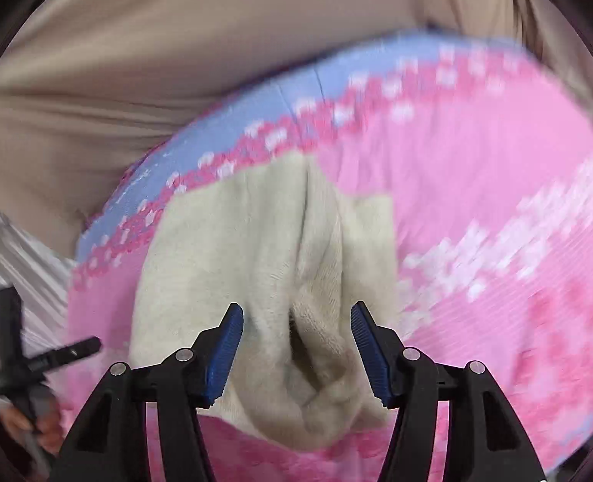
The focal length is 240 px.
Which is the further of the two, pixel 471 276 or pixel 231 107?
pixel 231 107

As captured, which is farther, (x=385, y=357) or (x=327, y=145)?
(x=327, y=145)

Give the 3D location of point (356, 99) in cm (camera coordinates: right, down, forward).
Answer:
(9.5, -22.4, 31.1)

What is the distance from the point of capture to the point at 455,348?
160 mm

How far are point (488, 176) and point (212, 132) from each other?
51.3cm

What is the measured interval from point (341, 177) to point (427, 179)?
10.5cm

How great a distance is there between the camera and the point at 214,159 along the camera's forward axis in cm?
41.4

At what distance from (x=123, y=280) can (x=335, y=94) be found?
0.550m

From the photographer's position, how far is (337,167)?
0.935 ft

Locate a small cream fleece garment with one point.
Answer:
(264, 268)

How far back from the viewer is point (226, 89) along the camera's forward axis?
467mm

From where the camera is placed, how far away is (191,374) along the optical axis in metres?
0.066

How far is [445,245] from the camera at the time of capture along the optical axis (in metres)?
0.199

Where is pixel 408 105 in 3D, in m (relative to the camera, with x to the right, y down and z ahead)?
(0.161, -0.197, 0.269)

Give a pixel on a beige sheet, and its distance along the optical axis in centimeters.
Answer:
(142, 88), 31.9 centimeters

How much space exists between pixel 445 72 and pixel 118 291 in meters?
0.763

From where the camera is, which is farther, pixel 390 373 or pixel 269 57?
pixel 269 57

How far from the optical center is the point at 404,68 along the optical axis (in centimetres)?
29.0

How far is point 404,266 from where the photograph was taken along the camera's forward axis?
20.9 cm
